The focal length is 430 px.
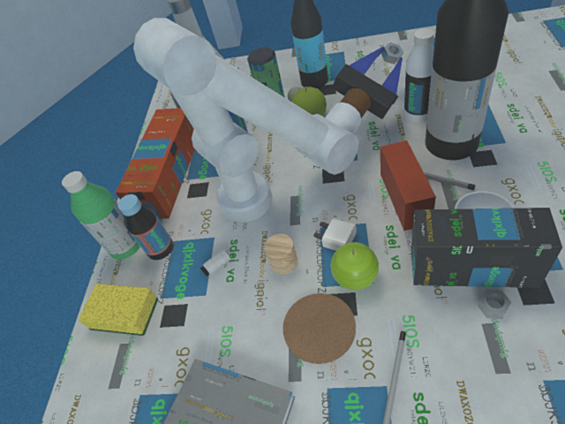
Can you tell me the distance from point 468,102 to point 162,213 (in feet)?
1.70

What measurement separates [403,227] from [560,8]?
0.69 meters

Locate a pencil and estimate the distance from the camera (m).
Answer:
(450, 181), 0.685 m

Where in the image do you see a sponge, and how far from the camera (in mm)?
[119, 309], 616 mm

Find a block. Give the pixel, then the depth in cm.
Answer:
[405,182], 62.7 cm

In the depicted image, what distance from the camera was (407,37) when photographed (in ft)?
3.19

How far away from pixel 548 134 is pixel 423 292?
1.224 ft

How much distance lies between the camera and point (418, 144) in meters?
0.76

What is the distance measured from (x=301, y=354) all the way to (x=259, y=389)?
0.07 m

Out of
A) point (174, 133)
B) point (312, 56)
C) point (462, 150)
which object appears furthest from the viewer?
point (312, 56)

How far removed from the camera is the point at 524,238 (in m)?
0.50

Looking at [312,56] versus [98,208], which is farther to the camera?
[312,56]

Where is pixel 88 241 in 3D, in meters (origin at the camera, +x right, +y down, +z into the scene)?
(-0.886, 0.135, 1.969)

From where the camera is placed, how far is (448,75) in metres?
0.61

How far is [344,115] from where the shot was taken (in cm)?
67.8

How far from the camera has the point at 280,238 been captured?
2.069 feet

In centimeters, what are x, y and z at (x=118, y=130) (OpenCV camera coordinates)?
(-94.1, -46.9, 247.3)

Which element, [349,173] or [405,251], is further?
[349,173]

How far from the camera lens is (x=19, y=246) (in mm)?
2029

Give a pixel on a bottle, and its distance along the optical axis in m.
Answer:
(100, 215), 0.639 m

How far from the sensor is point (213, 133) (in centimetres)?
58.8
